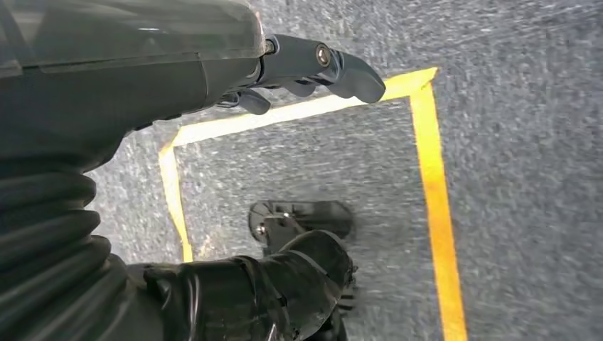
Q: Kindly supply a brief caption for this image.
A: Black robotic hand above taped grey floor
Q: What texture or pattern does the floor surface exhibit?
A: The floor has a mottled, speckled grey texture resembling carpet.
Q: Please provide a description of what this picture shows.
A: The picture shows black robotic parts, including a hand with jointed fingers, above a grey carpeted floor marked with an outline of yellow tape.
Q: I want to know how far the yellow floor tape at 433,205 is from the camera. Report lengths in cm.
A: ~21.2cm.
